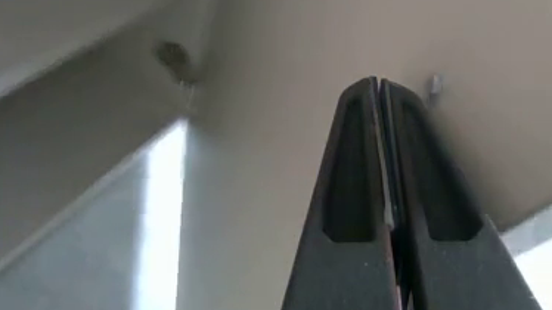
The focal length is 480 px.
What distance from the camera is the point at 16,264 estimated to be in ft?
2.170

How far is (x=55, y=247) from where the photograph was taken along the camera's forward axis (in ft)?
2.247

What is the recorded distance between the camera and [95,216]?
716 mm

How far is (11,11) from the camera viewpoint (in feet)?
1.333

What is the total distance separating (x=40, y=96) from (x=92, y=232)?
0.635 feet

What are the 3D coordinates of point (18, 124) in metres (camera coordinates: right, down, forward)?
(-0.316, -0.040, 0.645)

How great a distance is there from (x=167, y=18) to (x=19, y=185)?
10.39 inches

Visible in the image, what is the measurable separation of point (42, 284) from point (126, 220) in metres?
0.125

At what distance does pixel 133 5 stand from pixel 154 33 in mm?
179

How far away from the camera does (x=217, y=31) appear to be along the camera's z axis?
1.741ft

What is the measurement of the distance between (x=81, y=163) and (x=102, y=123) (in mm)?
62

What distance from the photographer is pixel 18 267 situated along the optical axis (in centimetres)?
66.4

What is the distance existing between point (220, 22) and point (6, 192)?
1.066ft

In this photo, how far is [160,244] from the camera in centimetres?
73.3

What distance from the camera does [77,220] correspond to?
70.8cm

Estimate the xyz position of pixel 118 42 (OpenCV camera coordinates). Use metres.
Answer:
(-0.208, -0.153, 0.673)

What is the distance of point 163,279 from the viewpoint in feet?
2.355

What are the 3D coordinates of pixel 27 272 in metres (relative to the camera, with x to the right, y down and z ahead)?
(-0.307, 0.145, 0.662)
